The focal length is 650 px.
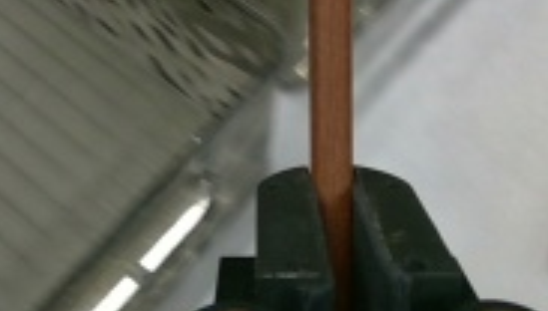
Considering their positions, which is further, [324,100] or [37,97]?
[37,97]

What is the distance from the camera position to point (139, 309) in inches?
7.89

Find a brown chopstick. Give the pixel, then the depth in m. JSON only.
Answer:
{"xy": [330, 28], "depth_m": 0.089}

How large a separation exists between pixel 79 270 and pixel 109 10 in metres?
0.090

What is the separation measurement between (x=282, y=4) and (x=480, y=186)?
0.096 meters

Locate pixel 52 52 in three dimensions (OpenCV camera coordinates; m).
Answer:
(-0.084, -0.039, 0.247)

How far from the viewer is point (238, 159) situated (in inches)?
7.24

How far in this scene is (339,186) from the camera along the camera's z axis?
0.308 feet

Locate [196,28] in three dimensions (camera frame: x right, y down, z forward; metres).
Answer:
(-0.023, -0.037, 0.192)

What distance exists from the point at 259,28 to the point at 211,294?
0.298ft

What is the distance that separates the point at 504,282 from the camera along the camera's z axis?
0.216m

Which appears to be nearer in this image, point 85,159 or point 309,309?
point 309,309

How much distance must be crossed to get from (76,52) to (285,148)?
88mm

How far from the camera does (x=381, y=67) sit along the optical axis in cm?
25.0

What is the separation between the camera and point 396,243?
7.9cm

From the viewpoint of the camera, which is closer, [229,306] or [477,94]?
[229,306]

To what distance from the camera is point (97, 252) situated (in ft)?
0.703

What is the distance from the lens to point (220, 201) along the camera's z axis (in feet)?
0.639
